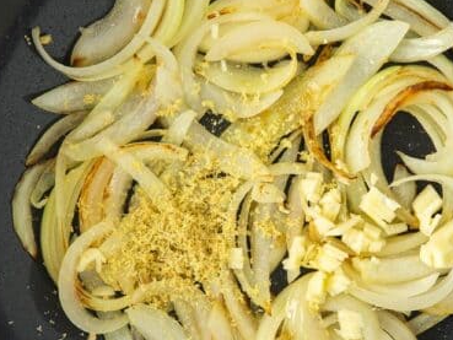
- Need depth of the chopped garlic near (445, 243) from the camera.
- About 0.417 meters
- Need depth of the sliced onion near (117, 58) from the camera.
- About 0.415 meters
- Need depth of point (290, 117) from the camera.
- About 0.424 meters
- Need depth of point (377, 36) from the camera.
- About 0.419 meters
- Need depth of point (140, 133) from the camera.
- About 0.421 meters
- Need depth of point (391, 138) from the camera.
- About 0.433 meters
